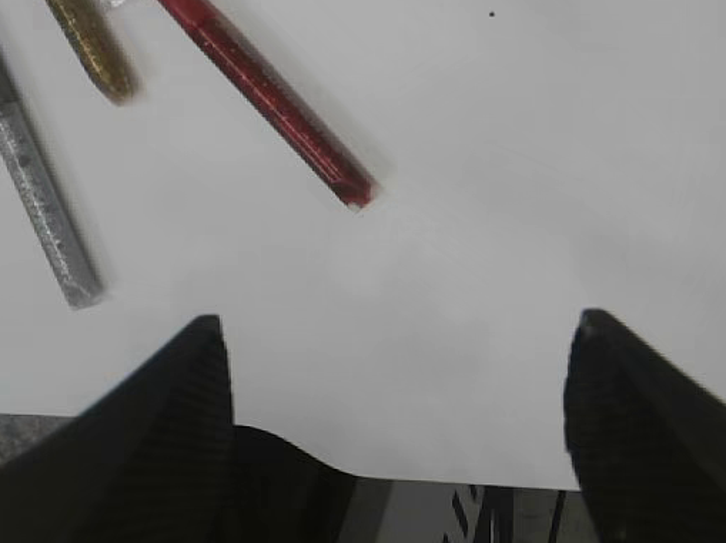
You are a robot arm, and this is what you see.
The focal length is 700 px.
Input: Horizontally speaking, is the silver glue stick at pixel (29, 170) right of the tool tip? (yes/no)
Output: No
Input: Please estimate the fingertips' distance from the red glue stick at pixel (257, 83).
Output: roughly 18.2 centimetres
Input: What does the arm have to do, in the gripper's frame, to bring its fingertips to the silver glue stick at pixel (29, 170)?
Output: Left by 15.7 centimetres, then down by 4.9 centimetres, then forward by 19.0 centimetres
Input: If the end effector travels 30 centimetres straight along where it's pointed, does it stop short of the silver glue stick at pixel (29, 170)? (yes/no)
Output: No
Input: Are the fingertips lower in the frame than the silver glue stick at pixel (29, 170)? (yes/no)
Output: Yes
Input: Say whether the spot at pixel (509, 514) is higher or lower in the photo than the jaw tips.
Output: Lower
